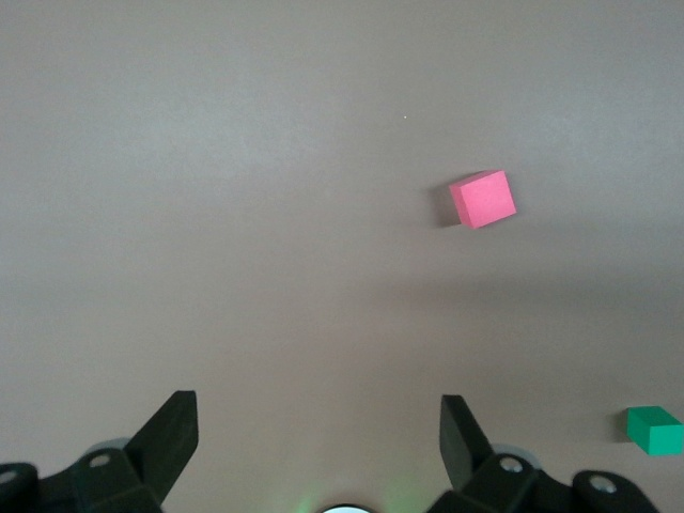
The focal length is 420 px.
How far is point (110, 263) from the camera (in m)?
0.625
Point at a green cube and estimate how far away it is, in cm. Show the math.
Location: (654, 430)
Edge pixels: (655, 406), (655, 454)
Span in pixels = 454 − 406 = 48 px
Physical span ≈ 7.2 cm
Distance = focal length × physical span ÷ span in pixels = 420 × 7.2 ÷ 48 = 63.0 cm
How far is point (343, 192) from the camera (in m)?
0.595
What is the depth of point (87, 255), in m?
0.623
